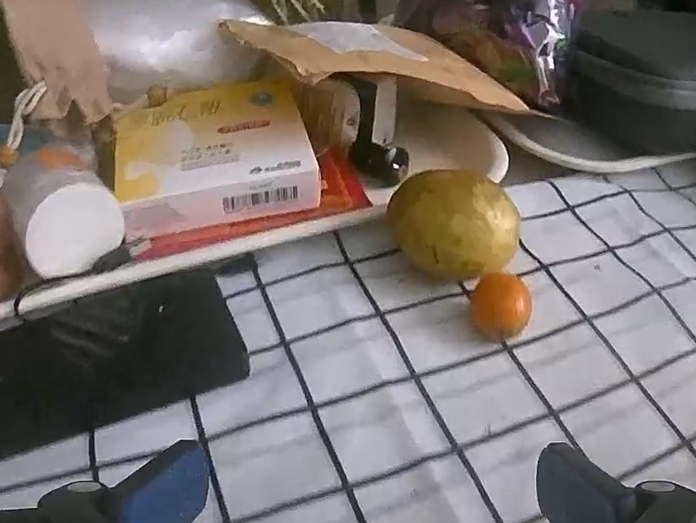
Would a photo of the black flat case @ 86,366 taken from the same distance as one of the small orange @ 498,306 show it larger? yes
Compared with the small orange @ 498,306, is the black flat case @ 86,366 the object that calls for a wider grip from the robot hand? yes
